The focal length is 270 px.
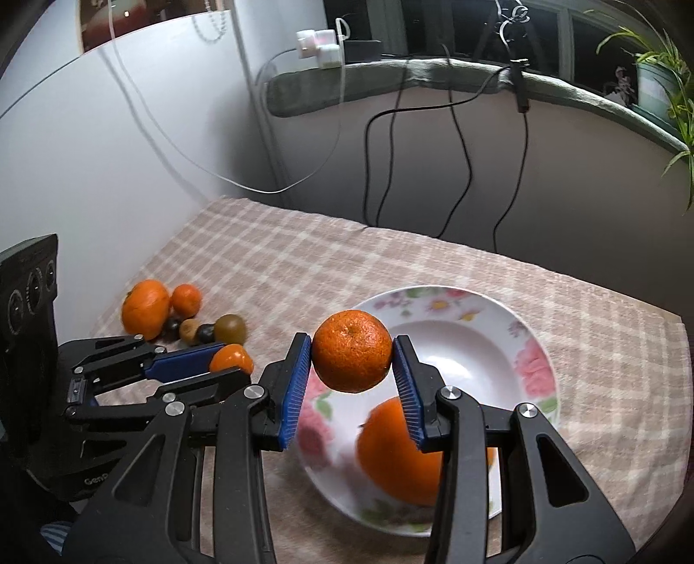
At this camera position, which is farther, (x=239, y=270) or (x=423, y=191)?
(x=423, y=191)

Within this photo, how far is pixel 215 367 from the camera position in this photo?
0.137 m

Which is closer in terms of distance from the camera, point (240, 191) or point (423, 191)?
point (423, 191)

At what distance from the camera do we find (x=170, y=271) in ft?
1.105

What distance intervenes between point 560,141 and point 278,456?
1.494ft

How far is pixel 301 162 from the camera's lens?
0.511 metres

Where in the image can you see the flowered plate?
(536, 369)

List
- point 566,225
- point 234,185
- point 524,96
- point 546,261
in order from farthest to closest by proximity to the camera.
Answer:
1. point 234,185
2. point 546,261
3. point 566,225
4. point 524,96

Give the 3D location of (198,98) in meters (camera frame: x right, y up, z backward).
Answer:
(-0.276, 0.323, -0.355)

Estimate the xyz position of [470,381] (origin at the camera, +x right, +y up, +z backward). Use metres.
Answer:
(0.090, -0.079, -0.172)

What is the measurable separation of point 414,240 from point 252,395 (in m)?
0.266

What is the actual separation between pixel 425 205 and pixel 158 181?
466mm

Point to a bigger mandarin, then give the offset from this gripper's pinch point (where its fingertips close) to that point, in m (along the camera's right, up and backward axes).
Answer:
[352,350], offset (0.000, 0.004, 0.020)

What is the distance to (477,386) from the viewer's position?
6.60 inches

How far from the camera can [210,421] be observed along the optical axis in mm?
67

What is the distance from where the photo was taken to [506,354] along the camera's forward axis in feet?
0.549

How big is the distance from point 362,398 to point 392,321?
0.210 feet

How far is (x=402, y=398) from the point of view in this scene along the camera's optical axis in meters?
0.094

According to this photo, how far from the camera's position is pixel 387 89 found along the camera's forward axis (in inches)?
12.51
